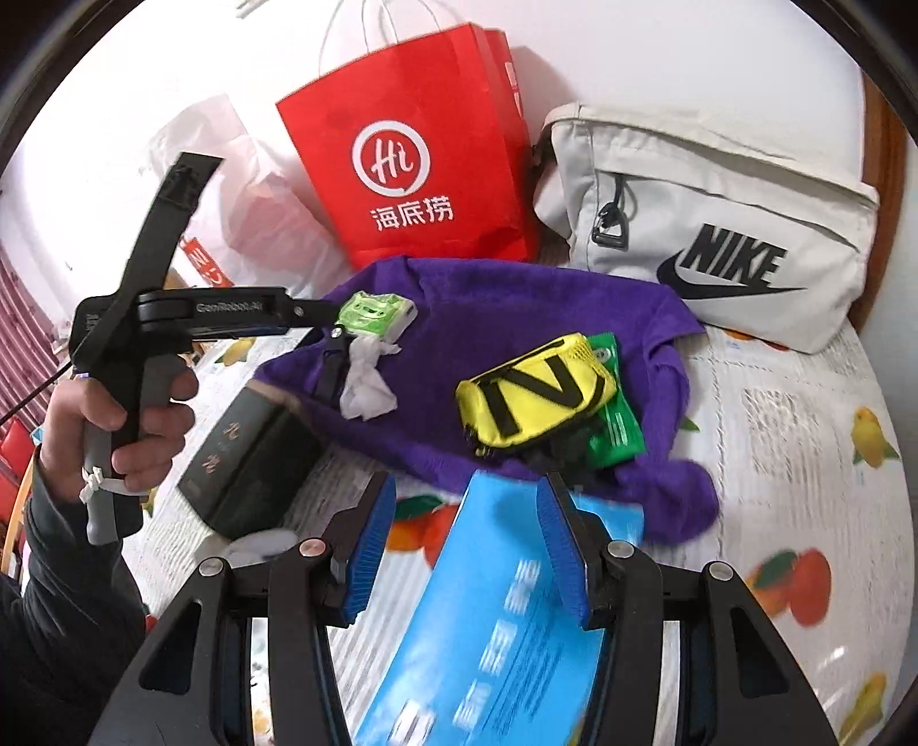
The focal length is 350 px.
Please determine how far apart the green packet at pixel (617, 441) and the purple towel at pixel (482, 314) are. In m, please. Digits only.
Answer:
0.187
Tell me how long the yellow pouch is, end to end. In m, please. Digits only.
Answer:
0.101
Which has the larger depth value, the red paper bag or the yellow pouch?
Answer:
red paper bag
